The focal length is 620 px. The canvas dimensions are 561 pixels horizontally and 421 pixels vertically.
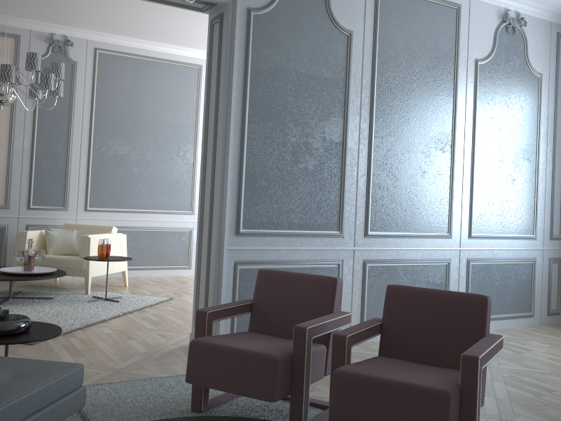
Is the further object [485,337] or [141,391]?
[141,391]

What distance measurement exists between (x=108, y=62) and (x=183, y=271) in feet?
8.52

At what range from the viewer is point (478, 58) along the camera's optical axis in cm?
489

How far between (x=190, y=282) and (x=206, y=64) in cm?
349

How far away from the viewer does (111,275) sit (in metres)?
7.19

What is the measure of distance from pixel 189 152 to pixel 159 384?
465cm

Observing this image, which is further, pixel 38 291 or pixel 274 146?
pixel 38 291

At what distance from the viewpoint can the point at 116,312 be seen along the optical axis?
16.6ft

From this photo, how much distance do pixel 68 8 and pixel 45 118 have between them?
1285 millimetres

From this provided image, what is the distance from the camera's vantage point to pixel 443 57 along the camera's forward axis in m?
4.70

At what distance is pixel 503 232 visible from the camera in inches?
201

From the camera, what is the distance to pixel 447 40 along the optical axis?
472 centimetres

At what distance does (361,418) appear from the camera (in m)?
2.26

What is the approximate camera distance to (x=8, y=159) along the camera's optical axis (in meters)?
6.61

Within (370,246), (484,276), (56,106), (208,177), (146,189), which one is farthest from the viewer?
(146,189)

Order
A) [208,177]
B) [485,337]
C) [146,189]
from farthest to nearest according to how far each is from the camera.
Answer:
[146,189], [208,177], [485,337]

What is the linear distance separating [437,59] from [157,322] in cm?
293

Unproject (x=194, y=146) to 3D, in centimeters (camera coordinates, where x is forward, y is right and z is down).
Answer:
(761, -105, -79)

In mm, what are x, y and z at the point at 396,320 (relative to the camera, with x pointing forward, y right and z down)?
(2707, 505, 477)

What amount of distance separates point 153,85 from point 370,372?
5732 mm

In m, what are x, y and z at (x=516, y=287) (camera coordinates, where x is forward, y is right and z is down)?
(5.19, 1.99, 0.65)

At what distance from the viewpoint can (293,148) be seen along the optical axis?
4084mm

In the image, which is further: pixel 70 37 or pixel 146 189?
pixel 146 189
